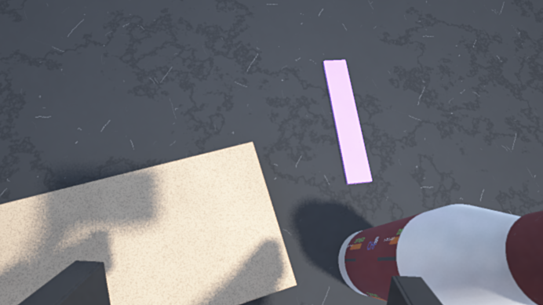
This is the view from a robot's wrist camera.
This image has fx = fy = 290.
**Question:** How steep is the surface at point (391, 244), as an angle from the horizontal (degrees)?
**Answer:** approximately 90 deg

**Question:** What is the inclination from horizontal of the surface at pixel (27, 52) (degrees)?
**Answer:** approximately 0 deg

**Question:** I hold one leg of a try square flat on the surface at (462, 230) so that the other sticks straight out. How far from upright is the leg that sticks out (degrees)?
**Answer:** approximately 70 deg

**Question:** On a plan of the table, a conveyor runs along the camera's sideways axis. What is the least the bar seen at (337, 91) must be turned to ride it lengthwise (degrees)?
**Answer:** approximately 83 deg

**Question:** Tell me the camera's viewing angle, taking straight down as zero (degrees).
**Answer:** approximately 22 deg

